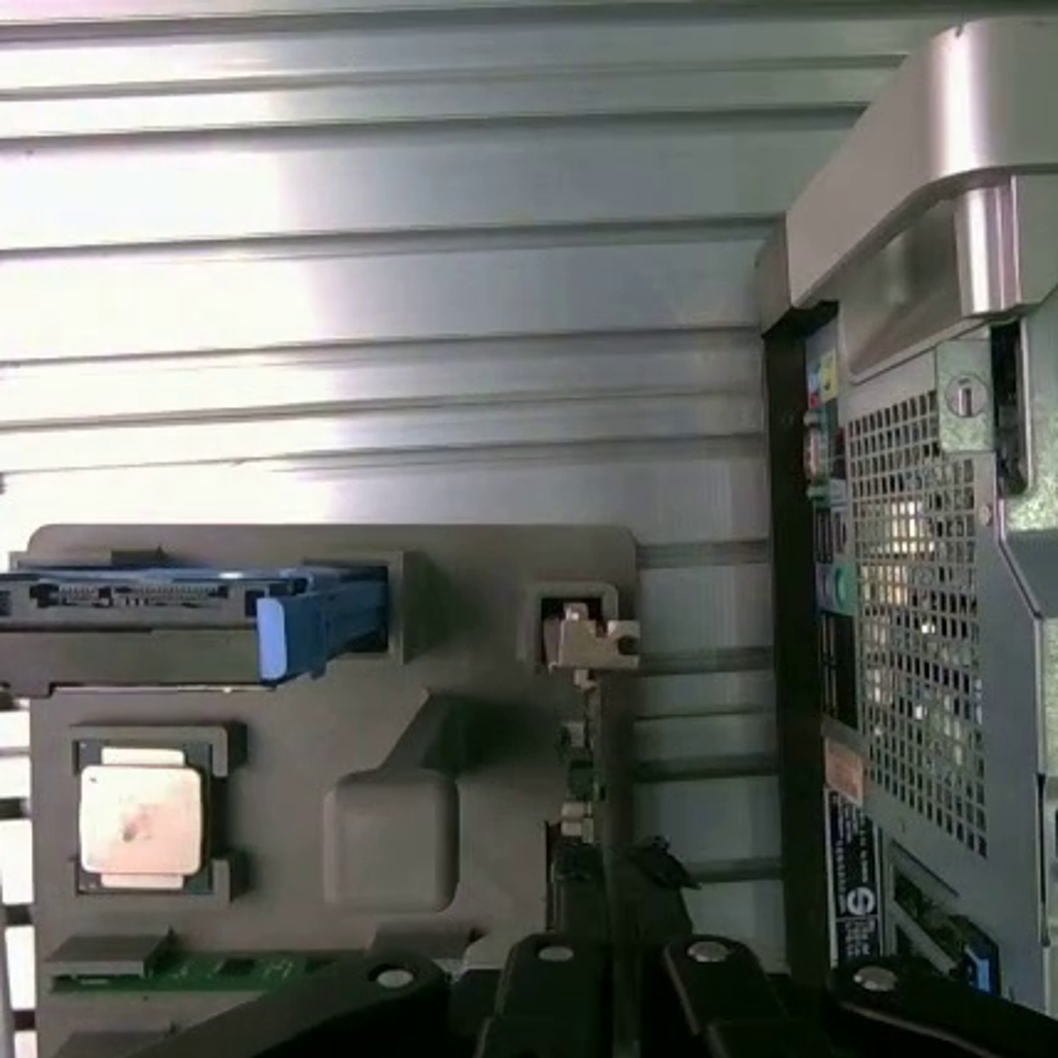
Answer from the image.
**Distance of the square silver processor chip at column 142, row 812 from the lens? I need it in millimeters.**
approximately 336 mm

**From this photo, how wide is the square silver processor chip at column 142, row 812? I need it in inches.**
approximately 1.7 in

